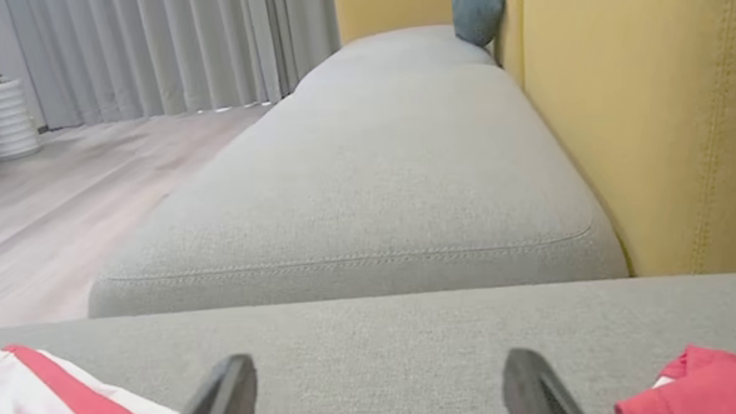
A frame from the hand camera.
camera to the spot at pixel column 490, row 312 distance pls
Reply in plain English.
The spot at pixel column 490, row 312 is at a depth of 0.370 m.
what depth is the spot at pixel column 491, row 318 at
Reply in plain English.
The depth of the spot at pixel column 491, row 318 is 0.358 m.
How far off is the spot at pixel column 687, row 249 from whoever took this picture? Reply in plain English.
As far as I can tell, the spot at pixel column 687, row 249 is 0.521 m from the camera.
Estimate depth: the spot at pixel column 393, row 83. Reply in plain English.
Looking through the camera, the spot at pixel column 393, row 83 is about 1.333 m away.
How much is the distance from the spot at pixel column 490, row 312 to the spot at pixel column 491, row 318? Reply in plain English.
The spot at pixel column 491, row 318 lies at a distance from the spot at pixel column 490, row 312 of about 0.012 m.
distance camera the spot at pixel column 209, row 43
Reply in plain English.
The camera sees the spot at pixel column 209, row 43 at a depth of 3.827 m.
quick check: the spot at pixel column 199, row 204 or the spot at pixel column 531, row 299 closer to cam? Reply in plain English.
Between the spot at pixel column 531, row 299 and the spot at pixel column 199, row 204, the nearer to the camera turns out to be the spot at pixel column 531, row 299.
